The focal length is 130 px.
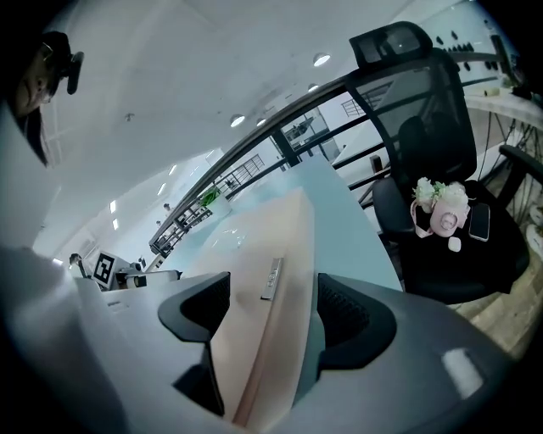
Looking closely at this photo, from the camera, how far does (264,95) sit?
12.117 feet

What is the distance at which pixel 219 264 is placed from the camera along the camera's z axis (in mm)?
156

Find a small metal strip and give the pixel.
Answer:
(271,278)

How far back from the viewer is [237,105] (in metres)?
3.43

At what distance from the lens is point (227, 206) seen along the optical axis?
0.60m

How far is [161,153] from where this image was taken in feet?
7.03

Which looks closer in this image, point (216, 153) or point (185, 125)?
point (185, 125)

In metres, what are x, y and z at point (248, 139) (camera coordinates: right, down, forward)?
(-0.127, -0.393, 0.631)

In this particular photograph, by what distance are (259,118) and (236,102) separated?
1418 mm

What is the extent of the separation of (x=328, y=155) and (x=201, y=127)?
5509 millimetres

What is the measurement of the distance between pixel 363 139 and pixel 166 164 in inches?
150.37

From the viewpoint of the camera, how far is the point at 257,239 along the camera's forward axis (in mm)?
151

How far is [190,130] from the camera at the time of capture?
8.933 ft

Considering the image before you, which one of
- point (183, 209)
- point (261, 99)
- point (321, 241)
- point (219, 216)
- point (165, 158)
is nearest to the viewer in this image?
point (321, 241)

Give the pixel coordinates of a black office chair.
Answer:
[433, 127]

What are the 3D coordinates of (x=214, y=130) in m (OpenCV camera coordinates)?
(-1.867, -2.628, 3.525)

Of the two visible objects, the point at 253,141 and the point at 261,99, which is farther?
the point at 261,99

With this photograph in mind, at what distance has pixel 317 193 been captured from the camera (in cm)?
26.8

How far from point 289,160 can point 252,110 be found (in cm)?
522.9

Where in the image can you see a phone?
(479, 221)
